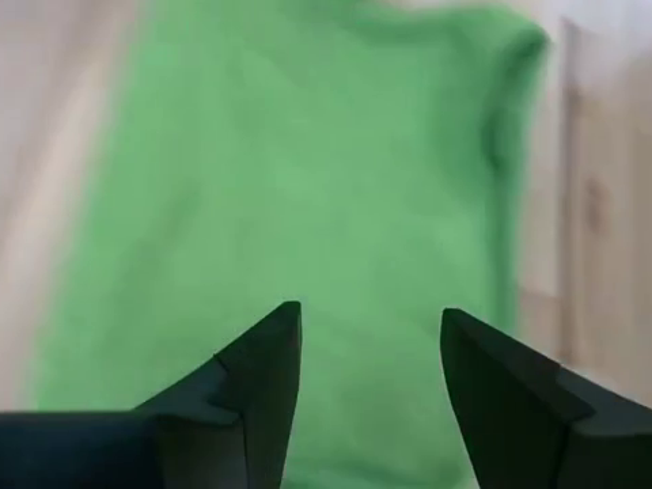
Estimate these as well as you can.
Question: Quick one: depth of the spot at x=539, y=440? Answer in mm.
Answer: 65 mm, roughly.

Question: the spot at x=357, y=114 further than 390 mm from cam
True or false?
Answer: false

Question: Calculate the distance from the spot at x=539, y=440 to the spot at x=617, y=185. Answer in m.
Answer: Looks like 0.214 m.

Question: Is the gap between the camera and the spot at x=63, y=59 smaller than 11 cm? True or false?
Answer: false

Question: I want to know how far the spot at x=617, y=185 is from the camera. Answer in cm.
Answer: Close to 22.9 cm.

